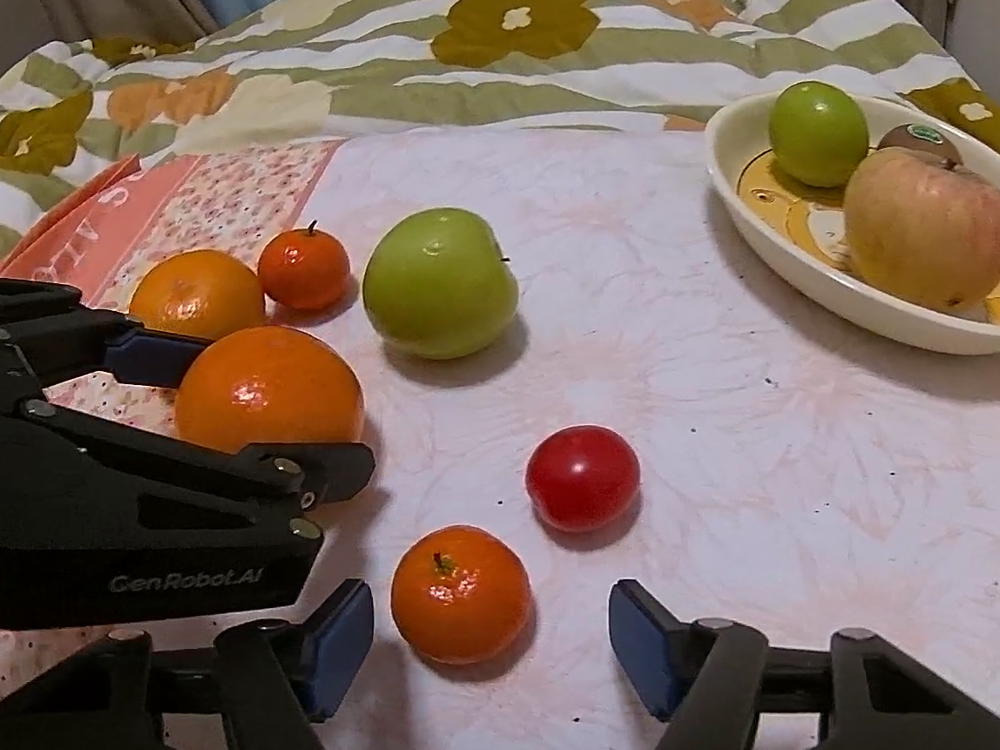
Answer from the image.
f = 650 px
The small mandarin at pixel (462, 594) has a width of 3.7 centimetres.
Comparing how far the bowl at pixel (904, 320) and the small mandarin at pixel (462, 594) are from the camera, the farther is the bowl.
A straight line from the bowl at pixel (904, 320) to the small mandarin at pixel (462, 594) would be 17.7 centimetres long.
